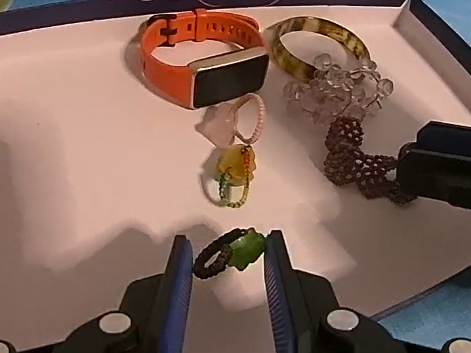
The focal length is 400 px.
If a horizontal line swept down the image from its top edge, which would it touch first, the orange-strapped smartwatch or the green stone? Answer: The orange-strapped smartwatch.
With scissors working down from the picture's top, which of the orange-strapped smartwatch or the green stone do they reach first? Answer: The orange-strapped smartwatch.
